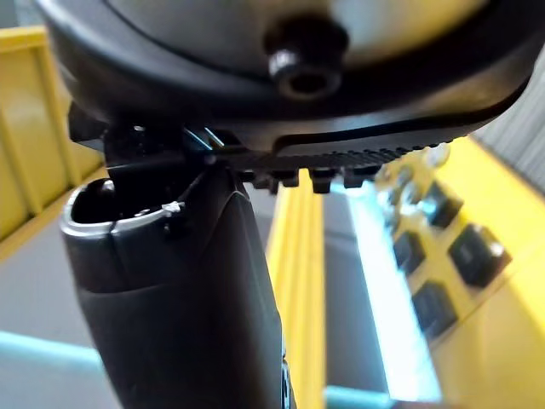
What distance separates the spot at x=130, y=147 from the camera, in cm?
~6.1 centimeters
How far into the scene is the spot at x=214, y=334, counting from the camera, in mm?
~62 millimeters
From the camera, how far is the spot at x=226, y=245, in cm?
~6.8 centimeters
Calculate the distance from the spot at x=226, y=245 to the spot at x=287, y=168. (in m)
~0.034 meters
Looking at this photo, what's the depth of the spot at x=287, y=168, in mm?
~86 millimeters
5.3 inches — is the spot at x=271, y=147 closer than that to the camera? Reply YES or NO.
YES
